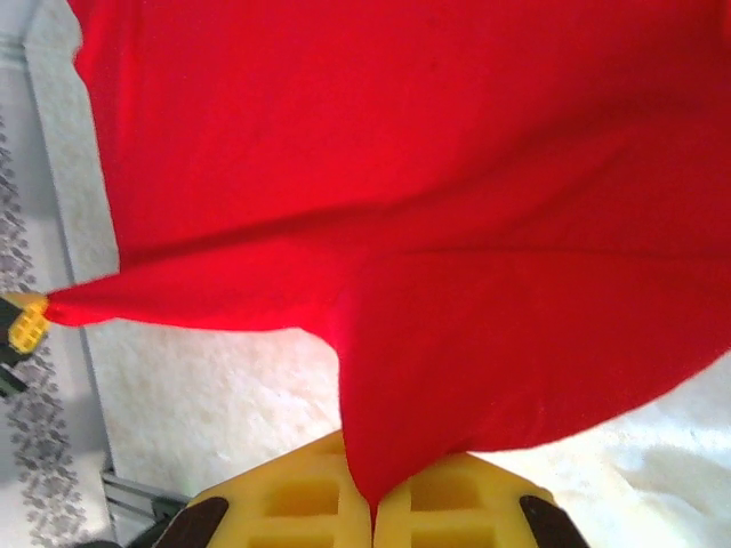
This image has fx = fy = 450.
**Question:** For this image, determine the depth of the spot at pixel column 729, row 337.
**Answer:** 6.7 in

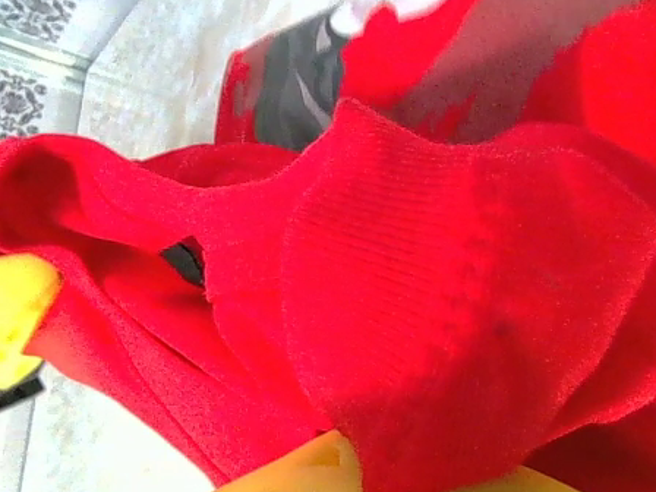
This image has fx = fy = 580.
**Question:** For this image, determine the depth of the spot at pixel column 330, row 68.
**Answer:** 8.5 in

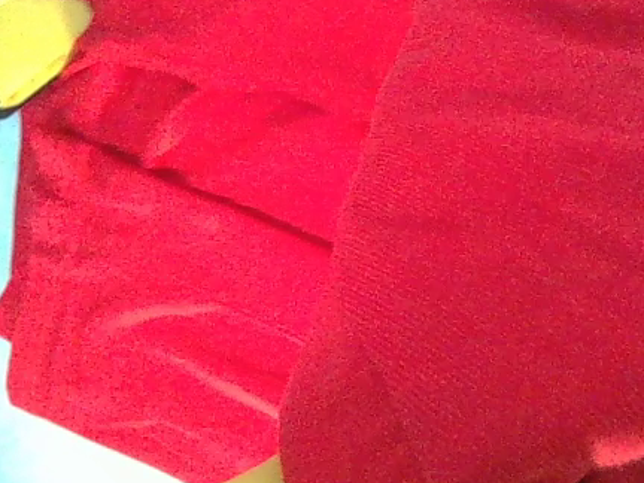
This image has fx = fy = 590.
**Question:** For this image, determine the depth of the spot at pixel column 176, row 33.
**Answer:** 10.6 in

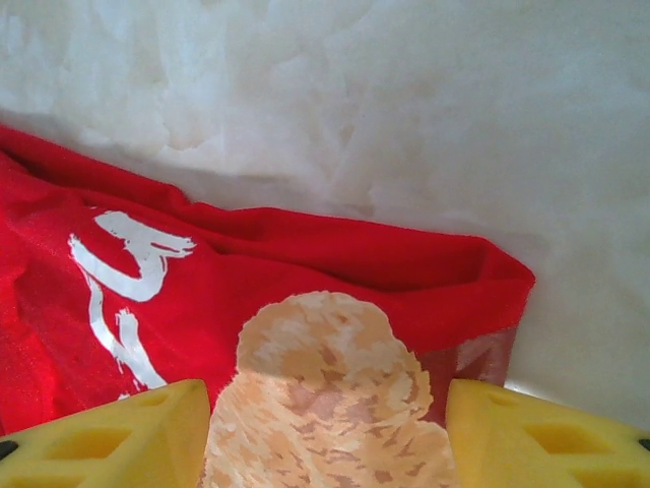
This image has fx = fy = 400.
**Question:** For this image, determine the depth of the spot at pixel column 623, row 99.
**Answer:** 3.0 in

